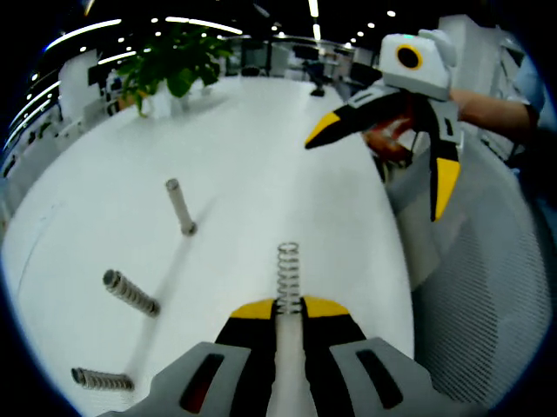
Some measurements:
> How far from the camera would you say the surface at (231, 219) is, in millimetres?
180 mm.
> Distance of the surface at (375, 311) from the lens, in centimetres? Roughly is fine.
13 cm.
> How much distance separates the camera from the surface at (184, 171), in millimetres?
229 mm.
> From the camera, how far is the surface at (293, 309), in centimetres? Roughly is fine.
11 cm.
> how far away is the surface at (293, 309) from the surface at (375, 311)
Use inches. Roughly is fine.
3 in.
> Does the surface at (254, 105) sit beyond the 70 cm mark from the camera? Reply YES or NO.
NO.
